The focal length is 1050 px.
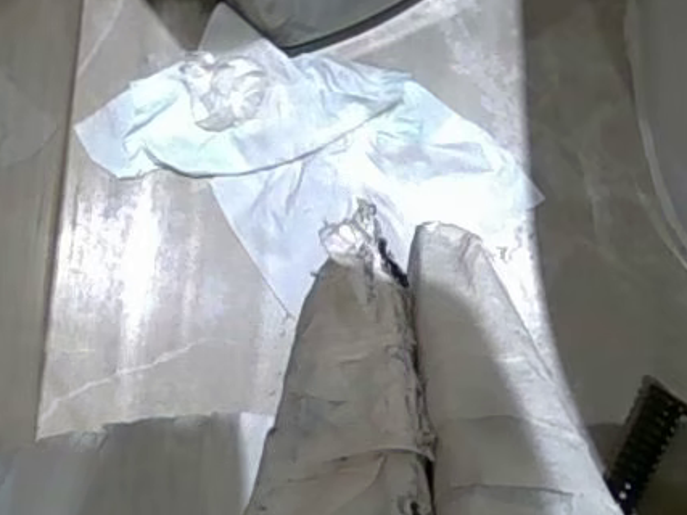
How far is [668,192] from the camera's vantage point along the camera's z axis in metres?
0.616

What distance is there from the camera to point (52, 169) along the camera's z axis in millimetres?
595

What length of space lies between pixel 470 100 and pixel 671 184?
124 millimetres

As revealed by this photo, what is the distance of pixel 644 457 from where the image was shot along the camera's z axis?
0.596 m

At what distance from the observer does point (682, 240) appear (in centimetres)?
61.8

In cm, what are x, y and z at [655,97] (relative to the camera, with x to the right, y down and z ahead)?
(17.6, -9.0, 61.2)

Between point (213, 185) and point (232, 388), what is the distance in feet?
0.388

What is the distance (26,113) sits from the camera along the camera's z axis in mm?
544

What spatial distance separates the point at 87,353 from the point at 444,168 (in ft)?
0.761

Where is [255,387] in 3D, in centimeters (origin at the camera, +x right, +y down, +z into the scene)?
(-5.2, 7.5, 60.3)

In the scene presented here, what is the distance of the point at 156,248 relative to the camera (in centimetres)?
61.1

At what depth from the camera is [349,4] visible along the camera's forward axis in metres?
0.584

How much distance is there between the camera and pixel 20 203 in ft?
1.776

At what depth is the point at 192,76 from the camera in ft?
2.022

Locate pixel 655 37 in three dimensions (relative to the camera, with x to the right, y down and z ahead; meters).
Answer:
(0.173, -0.122, 0.603)
